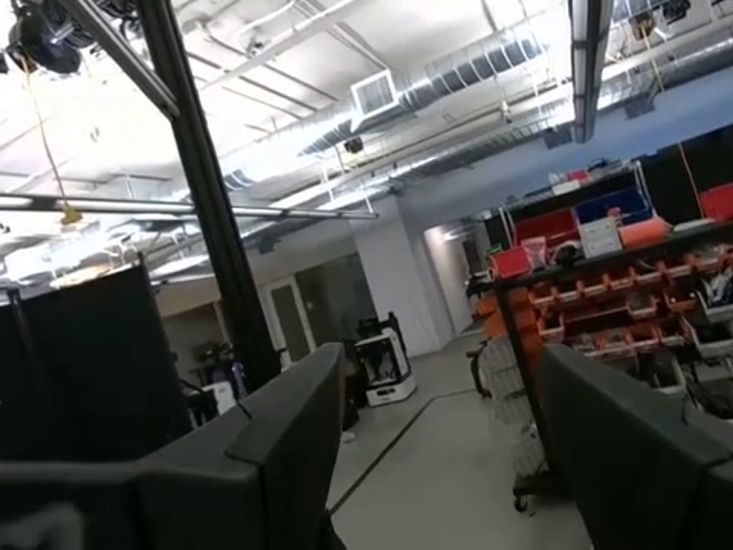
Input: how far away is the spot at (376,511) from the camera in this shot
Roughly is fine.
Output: Along the camera's viewing axis, the spot at (376,511) is 2.95 m out.
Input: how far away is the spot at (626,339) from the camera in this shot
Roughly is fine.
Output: Along the camera's viewing axis, the spot at (626,339) is 1.87 m out.
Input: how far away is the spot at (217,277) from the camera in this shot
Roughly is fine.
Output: Along the camera's viewing axis, the spot at (217,277) is 0.60 m out.
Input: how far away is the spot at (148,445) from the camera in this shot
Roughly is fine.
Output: Along the camera's viewing axis, the spot at (148,445) is 1.85 m out.
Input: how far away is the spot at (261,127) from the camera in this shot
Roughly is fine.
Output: Along the camera's viewing axis, the spot at (261,127) is 4.33 m out.
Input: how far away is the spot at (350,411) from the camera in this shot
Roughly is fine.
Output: Along the camera's viewing axis, the spot at (350,411) is 4.95 m out.
